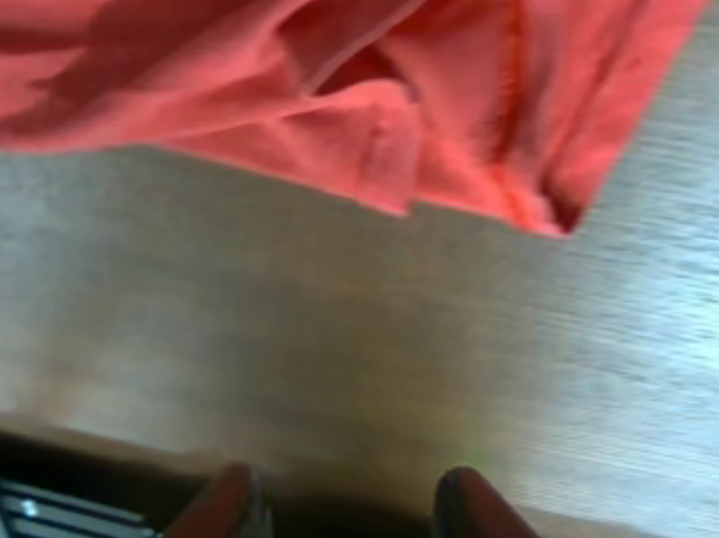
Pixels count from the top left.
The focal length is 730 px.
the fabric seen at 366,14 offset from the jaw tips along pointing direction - 0.103 m.
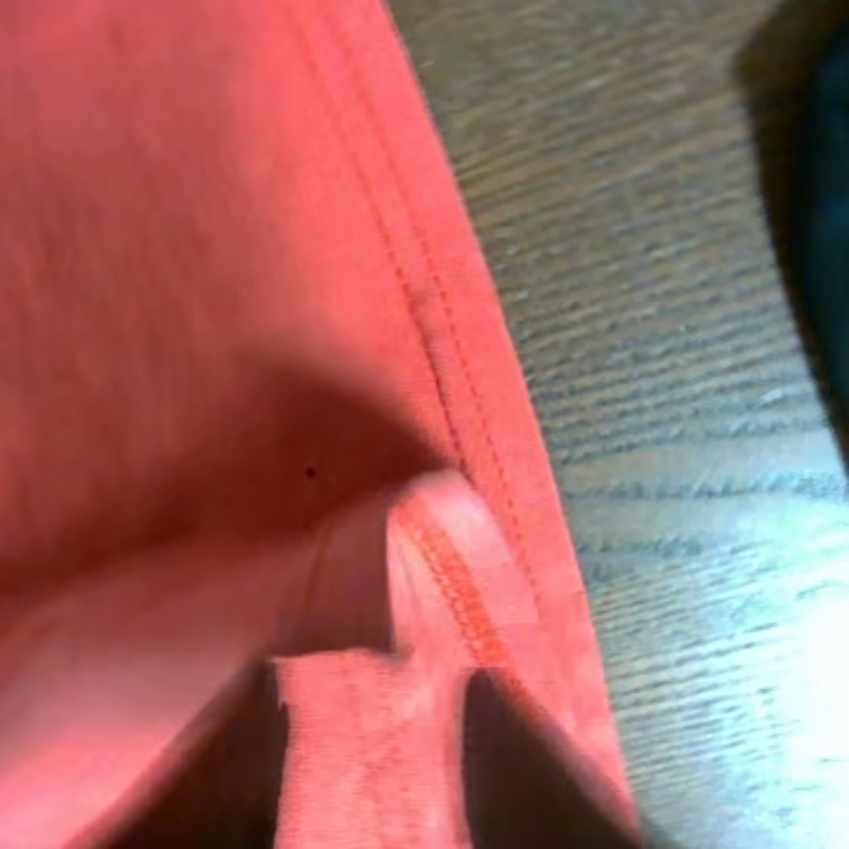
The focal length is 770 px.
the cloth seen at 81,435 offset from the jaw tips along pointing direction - 0.054 m.
